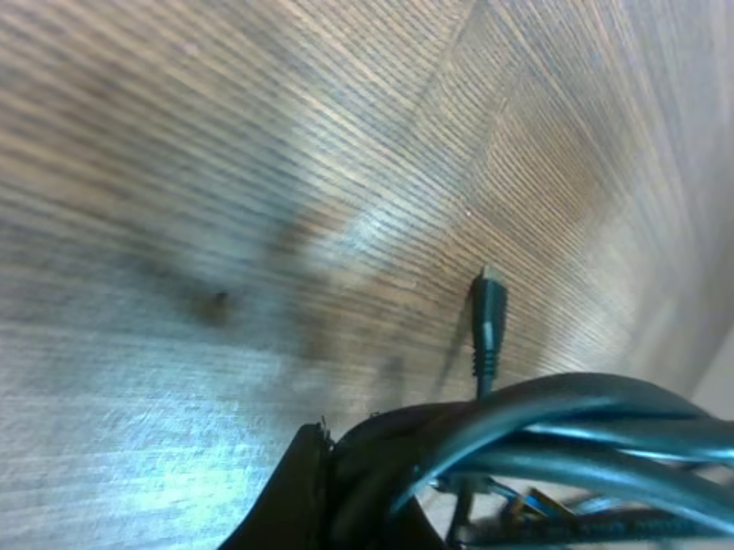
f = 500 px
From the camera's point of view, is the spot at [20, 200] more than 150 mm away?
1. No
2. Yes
1.
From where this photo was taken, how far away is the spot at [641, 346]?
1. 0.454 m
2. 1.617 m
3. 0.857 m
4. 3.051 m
1.
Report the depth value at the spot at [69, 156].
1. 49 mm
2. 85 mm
2.
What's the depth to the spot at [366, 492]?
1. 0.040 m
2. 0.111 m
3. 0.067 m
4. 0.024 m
3.
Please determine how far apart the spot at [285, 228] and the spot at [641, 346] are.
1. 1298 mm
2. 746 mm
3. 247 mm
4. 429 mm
4.
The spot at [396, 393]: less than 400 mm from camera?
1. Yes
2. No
1.
